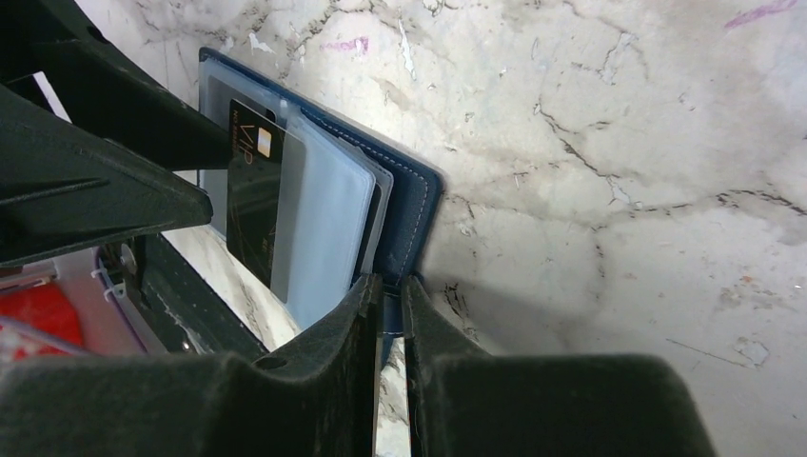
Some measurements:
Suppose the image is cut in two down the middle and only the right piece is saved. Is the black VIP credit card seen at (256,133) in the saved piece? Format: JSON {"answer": "no"}
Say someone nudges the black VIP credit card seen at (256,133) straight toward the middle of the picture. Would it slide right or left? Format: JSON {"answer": "right"}
